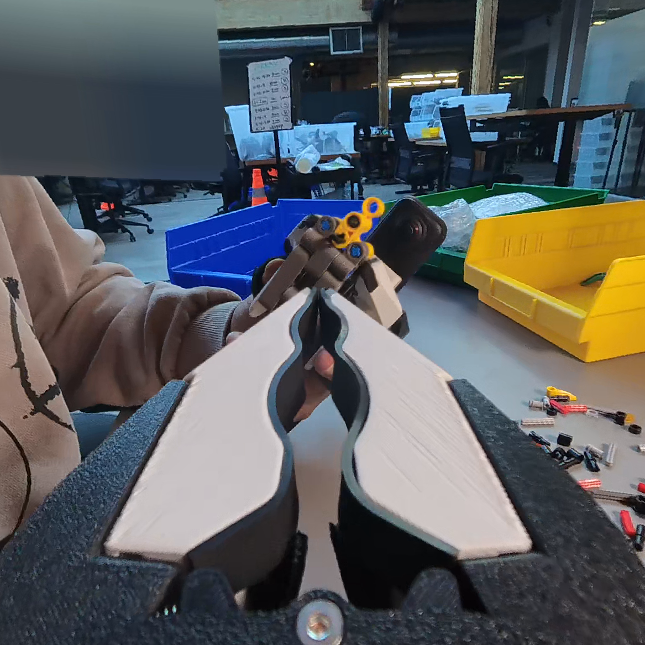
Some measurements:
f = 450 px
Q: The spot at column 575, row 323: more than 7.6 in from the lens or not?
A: Yes.
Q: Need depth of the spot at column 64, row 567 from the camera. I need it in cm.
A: Approx. 6.0 cm.
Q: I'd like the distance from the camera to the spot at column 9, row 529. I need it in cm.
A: Approx. 21.7 cm.
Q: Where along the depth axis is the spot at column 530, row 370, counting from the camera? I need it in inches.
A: Approx. 16.0 in.
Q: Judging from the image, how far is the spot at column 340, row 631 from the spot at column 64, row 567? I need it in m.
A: Approx. 0.039 m.
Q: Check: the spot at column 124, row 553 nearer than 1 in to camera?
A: No.
